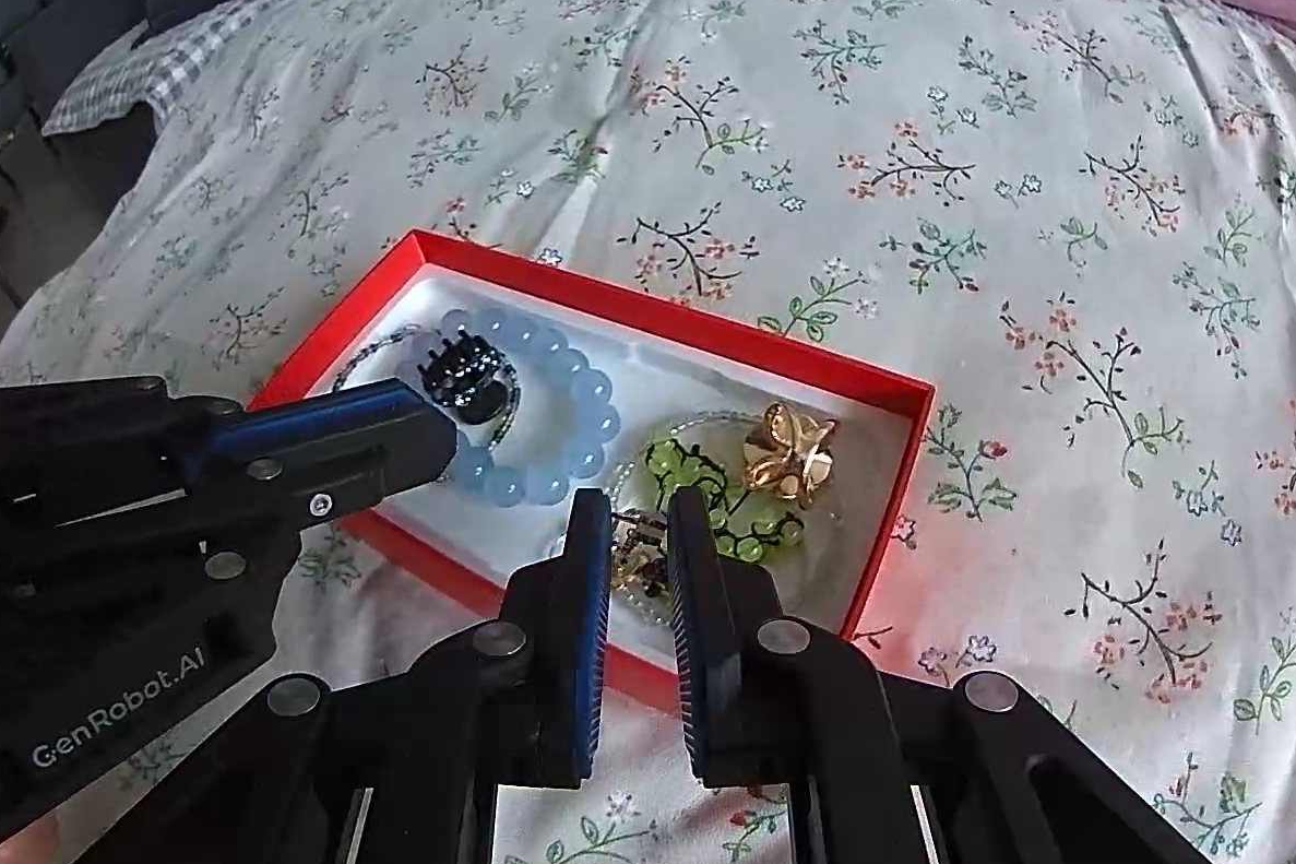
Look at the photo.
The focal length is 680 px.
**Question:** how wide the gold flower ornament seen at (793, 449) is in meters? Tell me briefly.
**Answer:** The physical width of the gold flower ornament seen at (793, 449) comes out to 0.023 meters.

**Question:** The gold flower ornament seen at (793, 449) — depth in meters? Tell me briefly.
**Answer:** The z-distance from the camera to the gold flower ornament seen at (793, 449) is 0.161 meters.

